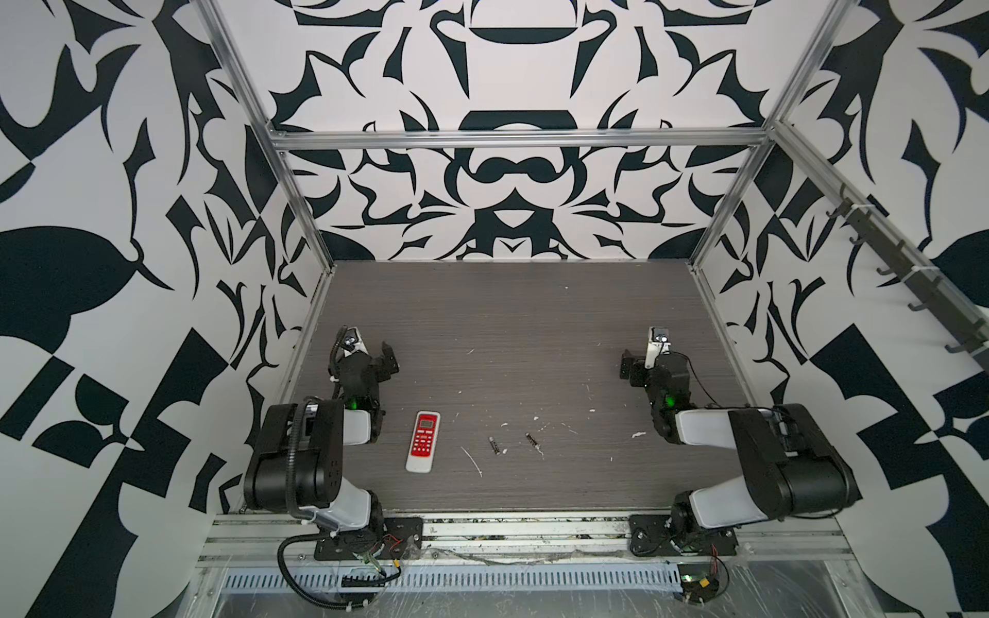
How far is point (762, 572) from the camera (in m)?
0.72
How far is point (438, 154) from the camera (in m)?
0.99
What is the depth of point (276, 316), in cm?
100.8
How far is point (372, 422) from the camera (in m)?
0.72
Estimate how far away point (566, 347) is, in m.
1.03
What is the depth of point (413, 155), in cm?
99.6
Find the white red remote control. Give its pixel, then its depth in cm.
(424, 438), 86.5 cm
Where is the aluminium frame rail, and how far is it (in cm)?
(427, 135), 95.3 cm
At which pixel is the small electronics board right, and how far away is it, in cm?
(701, 583), 71.6 cm
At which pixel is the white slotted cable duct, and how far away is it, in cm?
(538, 575), 72.1 cm
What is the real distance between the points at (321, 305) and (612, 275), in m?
0.90
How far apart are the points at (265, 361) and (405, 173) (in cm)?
59.1
